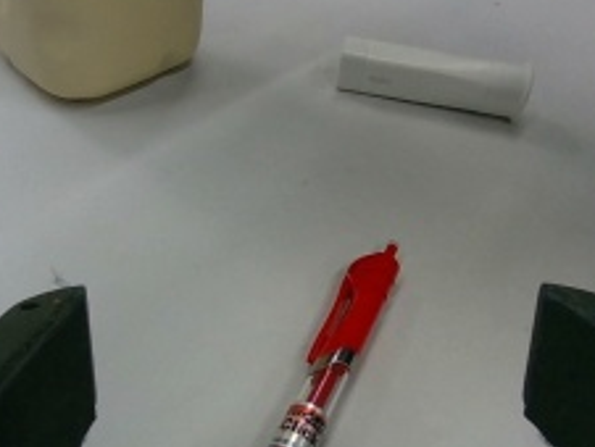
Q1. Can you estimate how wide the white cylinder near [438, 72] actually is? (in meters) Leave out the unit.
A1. 0.024

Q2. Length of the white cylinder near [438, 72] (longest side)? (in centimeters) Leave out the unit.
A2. 8.8

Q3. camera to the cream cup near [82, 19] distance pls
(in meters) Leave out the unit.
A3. 0.215

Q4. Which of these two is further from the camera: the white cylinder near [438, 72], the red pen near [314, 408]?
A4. white cylinder

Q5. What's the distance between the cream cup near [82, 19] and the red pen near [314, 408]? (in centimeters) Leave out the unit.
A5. 16.7

